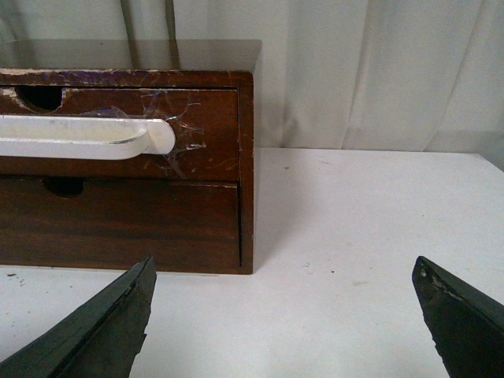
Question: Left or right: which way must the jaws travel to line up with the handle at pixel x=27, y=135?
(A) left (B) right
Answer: (A) left

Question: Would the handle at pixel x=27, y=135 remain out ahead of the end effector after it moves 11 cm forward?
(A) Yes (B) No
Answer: (A) Yes

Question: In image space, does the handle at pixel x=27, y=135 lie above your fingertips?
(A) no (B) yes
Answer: (B) yes

